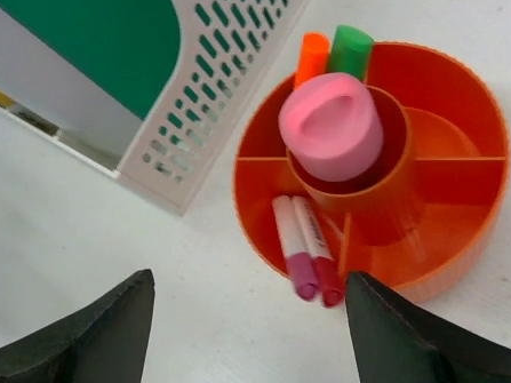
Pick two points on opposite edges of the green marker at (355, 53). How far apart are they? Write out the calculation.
Real span ≈ 2.2 cm
Endpoints: (332, 47), (370, 57)
Apparent span = √((370 - 332)² + (57 - 47)²) = 39 px
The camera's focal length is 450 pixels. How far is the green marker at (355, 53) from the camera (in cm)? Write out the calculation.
Distance from the camera = focal length · real span / apparent span = 450 · 2.2 / 39 = 25.4 cm
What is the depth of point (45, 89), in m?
0.308
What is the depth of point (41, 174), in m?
0.488
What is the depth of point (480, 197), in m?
0.259
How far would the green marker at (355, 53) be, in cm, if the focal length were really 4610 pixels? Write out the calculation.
Distance from the camera = focal length · real span / apparent span = 4610 · 2.2 / 39 = 260.1 cm
